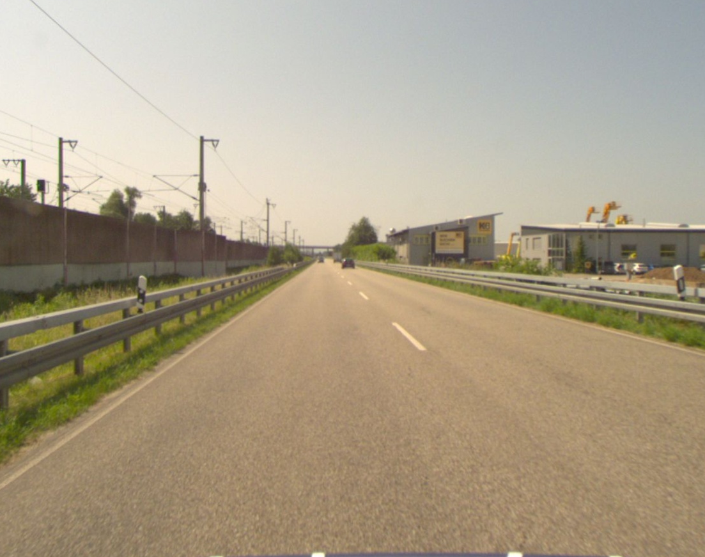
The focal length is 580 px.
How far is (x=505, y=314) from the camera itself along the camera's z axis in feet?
53.0

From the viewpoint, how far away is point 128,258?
29666mm

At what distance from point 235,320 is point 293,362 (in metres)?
6.66

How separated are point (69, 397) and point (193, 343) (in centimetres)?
435

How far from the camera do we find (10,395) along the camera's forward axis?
5.56 metres

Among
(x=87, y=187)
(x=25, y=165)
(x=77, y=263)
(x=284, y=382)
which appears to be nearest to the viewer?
(x=284, y=382)

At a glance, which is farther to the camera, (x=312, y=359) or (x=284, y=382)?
(x=312, y=359)

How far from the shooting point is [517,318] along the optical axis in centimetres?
1523

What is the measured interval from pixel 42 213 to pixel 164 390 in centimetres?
1604

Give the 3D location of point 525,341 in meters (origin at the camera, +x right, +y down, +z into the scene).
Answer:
(3.16, 1.18, 11.11)

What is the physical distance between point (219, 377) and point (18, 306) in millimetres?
10794

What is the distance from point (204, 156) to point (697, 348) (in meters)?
45.1

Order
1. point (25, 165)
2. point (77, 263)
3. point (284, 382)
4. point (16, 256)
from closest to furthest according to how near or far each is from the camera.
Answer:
point (284, 382) → point (16, 256) → point (77, 263) → point (25, 165)

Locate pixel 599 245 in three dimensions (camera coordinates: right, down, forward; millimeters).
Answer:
(33105, -4524, 81355)

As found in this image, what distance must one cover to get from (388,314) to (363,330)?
3370mm

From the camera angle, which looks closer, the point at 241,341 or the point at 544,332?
the point at 241,341

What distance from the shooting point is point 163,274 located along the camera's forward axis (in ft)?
118

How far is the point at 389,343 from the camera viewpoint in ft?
36.3

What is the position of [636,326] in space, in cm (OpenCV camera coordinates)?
(654, 111, 1403)

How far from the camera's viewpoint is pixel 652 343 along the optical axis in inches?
427

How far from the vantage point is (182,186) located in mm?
49343

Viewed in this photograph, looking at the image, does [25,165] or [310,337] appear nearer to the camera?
[310,337]

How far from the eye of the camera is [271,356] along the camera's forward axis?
9.95 meters
